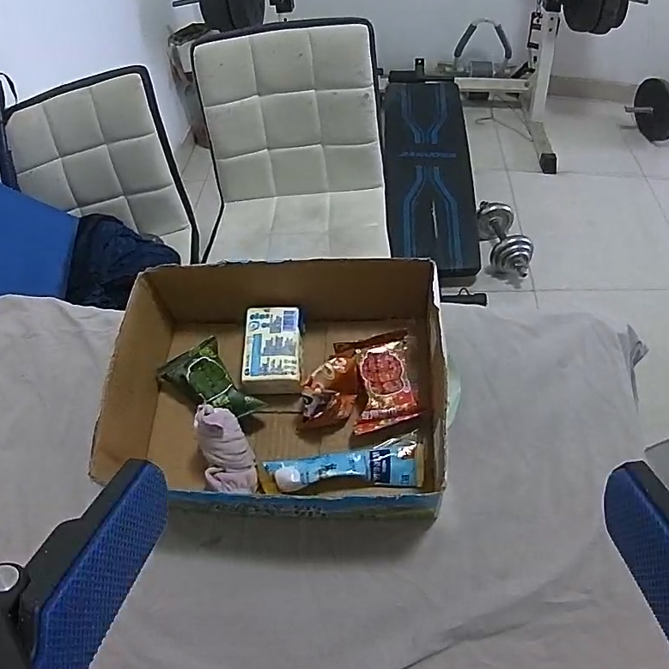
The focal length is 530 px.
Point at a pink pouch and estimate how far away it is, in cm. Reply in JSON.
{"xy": [223, 449], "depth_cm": 49.0}
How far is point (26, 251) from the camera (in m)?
0.915
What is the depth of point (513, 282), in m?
1.605
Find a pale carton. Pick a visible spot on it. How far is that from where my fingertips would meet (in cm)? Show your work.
Where the fingertips would meet: at (390, 454), depth ~ 12.9 cm
Pale carton: at (270, 350), depth ~ 57.2 cm
Ahead = object depth - fingertip depth = 57.2 - 12.9 = 44.3 cm
Right of the fingertips ~ -12.8 cm
Down from the fingertips ~ 1.0 cm
Straight-line distance = sqrt(ahead**2 + right**2 + down**2) = sqrt(44.3**2 + (-12.8)**2 + 1.0**2) = 46.1 cm
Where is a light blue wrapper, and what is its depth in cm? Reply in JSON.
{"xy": [342, 469], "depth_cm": 50.8}
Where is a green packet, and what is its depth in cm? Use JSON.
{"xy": [209, 376], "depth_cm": 55.7}
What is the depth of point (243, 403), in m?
0.545
